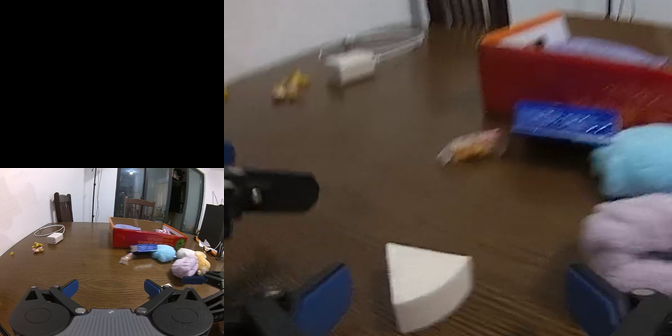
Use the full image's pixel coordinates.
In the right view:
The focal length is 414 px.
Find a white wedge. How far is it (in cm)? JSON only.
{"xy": [428, 286], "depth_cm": 17.7}
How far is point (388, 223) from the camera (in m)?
0.25
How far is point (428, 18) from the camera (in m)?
1.00
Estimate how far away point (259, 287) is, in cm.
20.7
